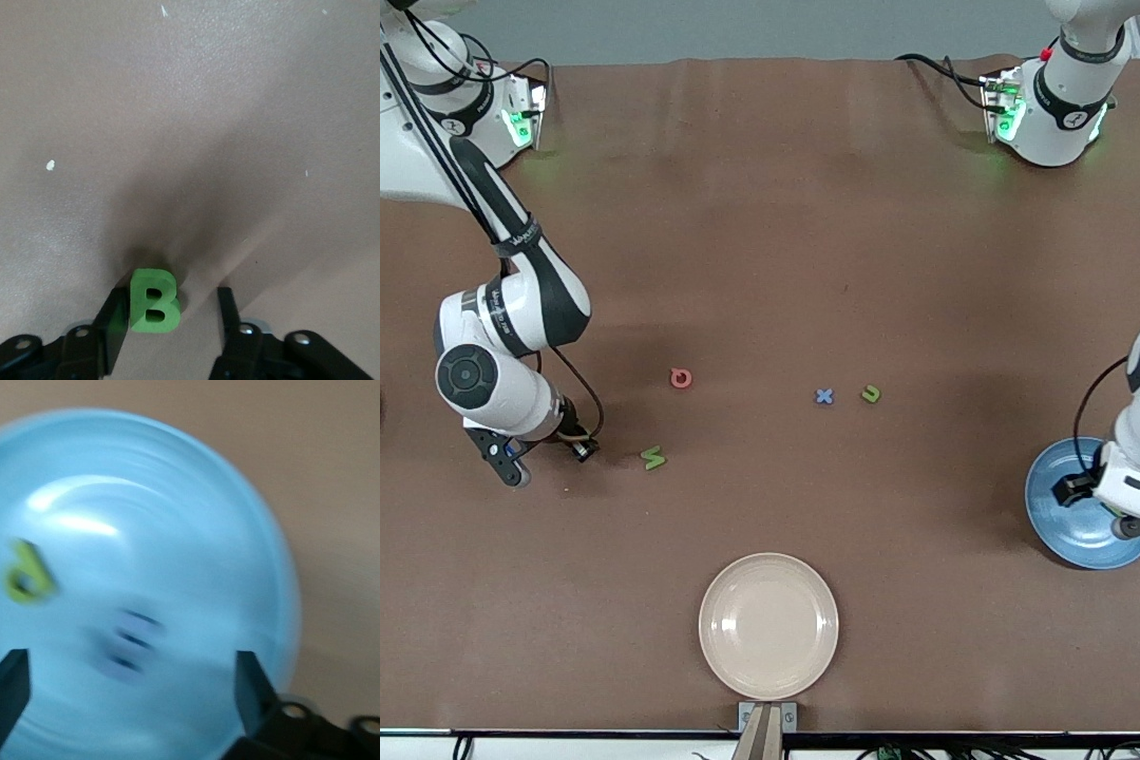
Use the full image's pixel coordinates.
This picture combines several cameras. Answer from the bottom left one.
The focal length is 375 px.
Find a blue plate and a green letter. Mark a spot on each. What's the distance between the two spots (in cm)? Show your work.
Blue plate: pixel (229, 519), depth ≈ 19.3 cm
Green letter: pixel (27, 576), depth ≈ 20.4 cm
Offset across the image ≈ 11.2 cm
Depth offset = 20.4 - 19.3 = 1.1 cm
Distance = sqrt(offset across the image^2 + depth offset^2) = sqrt(11.2^2 + 1.1^2) = 11.3 cm
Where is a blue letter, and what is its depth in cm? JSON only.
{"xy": [129, 639], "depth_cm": 20.4}
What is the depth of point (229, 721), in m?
0.189
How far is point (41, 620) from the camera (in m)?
0.207
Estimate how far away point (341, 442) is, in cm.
20.3
